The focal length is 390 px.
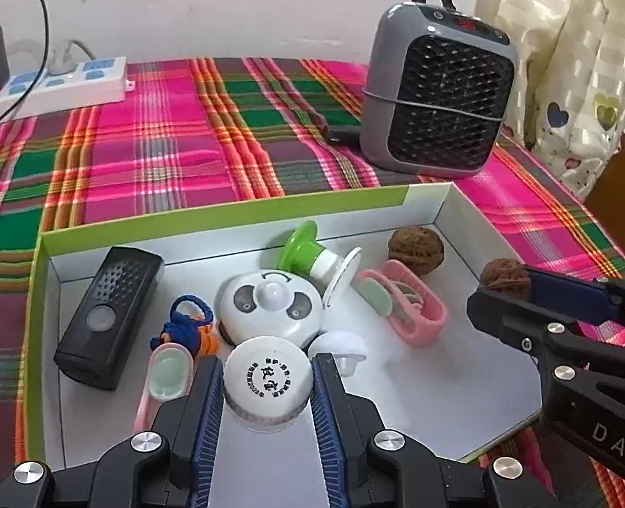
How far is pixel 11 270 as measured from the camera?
0.561 feet

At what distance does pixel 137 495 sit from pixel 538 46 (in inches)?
31.51

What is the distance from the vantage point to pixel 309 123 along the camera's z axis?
1.129 ft

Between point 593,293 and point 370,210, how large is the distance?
0.133m

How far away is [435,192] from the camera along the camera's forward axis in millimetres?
240

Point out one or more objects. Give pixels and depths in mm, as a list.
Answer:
- pink clip [164, 381]: 129 mm
- black remote-like gadget [110, 317]: 142 mm
- round white panda-faced toy [270, 308]: 165 mm
- shallow white box [432, 394]: 172 mm

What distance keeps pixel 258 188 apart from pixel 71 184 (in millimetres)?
129

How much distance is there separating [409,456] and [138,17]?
1.812 feet

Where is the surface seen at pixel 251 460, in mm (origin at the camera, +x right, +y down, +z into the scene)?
(-22, 80, 137)

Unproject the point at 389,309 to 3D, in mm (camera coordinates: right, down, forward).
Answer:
(39, 27, 192)

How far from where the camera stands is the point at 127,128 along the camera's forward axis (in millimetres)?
290

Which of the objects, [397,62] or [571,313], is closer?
[571,313]

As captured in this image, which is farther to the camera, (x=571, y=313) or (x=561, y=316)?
(x=571, y=313)

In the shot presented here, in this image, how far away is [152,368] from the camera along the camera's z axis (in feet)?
0.439

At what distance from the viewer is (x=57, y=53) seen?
0.302 metres

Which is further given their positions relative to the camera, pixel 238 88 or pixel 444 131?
pixel 238 88

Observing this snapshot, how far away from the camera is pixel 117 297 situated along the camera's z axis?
0.489 ft

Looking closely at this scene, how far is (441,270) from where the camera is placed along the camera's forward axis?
232 mm
